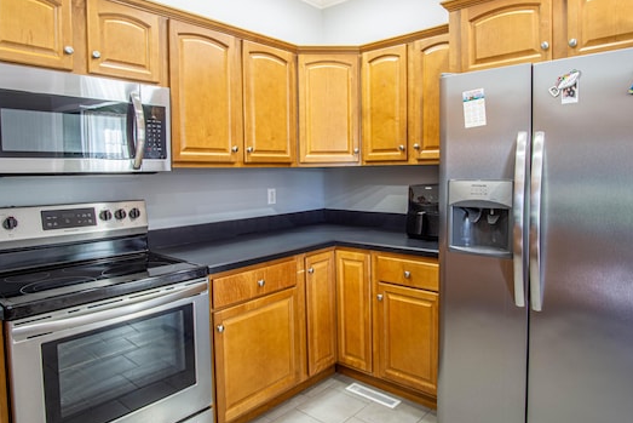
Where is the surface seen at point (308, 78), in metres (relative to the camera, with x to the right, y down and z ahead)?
(-0.05, -0.87, 2.79)

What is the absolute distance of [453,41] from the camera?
218cm

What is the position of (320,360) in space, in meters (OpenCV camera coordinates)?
(0.02, 0.90, 2.62)

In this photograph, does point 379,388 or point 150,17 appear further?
point 379,388

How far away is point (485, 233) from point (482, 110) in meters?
0.54

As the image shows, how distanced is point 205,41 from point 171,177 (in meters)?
0.79

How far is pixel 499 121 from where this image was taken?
1769mm

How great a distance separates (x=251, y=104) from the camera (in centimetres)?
251

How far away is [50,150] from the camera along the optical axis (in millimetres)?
1739

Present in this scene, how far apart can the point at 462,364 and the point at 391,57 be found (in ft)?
5.88

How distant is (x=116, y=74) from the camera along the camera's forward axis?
6.37ft

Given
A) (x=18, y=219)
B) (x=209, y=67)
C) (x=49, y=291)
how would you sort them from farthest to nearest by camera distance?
(x=209, y=67) > (x=18, y=219) > (x=49, y=291)

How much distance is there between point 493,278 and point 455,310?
0.80 feet

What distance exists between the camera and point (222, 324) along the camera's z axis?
2.08 metres

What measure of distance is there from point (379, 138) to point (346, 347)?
132 cm

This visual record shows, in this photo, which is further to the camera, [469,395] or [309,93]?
[309,93]

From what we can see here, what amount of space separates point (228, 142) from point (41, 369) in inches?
53.8

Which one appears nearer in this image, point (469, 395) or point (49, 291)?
point (49, 291)

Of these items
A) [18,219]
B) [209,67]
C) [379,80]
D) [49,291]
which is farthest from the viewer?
[379,80]

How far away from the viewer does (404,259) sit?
2351mm

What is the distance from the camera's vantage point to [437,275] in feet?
7.34

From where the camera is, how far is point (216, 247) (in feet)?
8.02

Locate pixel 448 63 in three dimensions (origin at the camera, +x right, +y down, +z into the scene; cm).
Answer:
(74, -83, 239)
